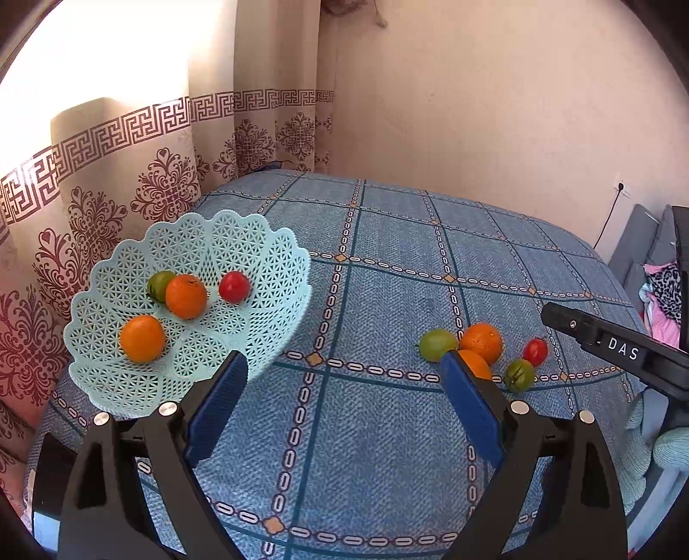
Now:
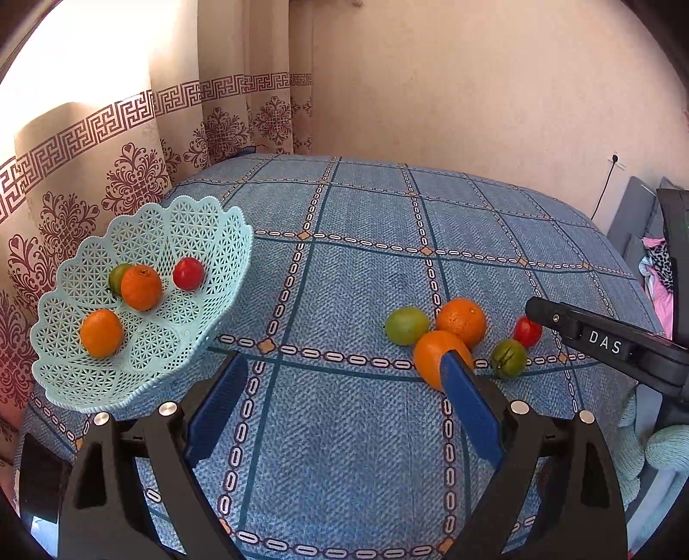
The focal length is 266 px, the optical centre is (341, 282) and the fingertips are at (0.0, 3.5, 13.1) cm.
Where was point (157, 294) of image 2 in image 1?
[202, 304]
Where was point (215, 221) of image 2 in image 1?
[261, 239]
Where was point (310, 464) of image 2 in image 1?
[358, 462]
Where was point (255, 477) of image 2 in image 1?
[308, 476]
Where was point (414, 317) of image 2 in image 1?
[443, 337]
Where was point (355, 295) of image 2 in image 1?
[390, 316]
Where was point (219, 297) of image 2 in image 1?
[268, 312]
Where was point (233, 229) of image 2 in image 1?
[282, 249]
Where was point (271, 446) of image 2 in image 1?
[323, 448]
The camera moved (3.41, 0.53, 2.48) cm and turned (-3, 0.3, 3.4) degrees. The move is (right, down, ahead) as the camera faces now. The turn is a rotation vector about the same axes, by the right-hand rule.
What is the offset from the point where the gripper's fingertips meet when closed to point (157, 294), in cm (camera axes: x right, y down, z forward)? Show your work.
Match in image 1: (202, 304)
Lens distortion: too large to triangulate
Depth by eye ≈ 18.1 cm
Right of the camera ≈ -15.3 cm
Down from the camera ≈ 1.0 cm
Offset = (right, down, depth) − fingertips = (-15.3, 1.0, 18.1) − (0.0, 3.5, 13.1) = (-15.3, -2.5, 5.0) cm
Between the fingers? no
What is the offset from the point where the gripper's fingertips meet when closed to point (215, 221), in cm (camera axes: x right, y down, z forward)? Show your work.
Match in image 1: (261, 239)
Lens distortion: too large to triangulate
Depth by eye ≈ 21.8 cm
Right of the camera ≈ -11.5 cm
Down from the camera ≈ -5.6 cm
Offset = (right, down, depth) − fingertips = (-11.5, -5.6, 21.8) − (0.0, 3.5, 13.1) = (-11.5, -9.1, 8.7) cm
Between the fingers? no
